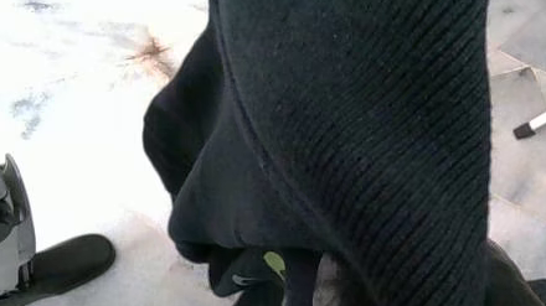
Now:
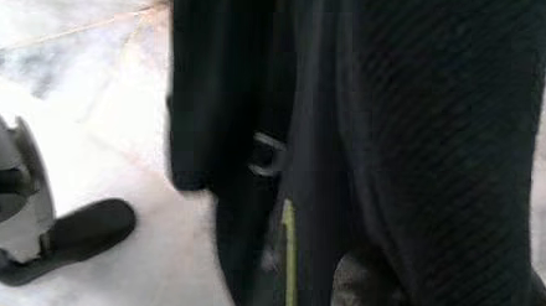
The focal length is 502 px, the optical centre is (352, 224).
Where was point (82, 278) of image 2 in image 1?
out of view
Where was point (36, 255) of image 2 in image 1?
[14, 288]
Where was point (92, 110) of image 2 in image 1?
[76, 151]
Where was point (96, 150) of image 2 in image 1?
[78, 188]
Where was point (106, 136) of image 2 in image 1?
[89, 175]
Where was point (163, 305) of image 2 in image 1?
out of view
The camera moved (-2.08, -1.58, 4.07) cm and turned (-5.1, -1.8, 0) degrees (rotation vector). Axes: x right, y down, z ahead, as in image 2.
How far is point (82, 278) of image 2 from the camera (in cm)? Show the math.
In image 1: out of view, so can't triangulate
Depth by eye: about 68.6 cm
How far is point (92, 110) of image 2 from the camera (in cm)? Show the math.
In image 1: (76, 151)
Lens distortion: small
Without the rotation = (76, 151) rotated by (5.1, 1.8, 0) degrees = (92, 106)
Disparity in y = 106 - 110 = -4 px, too small to triangulate
Depth by eye: about 75.2 cm
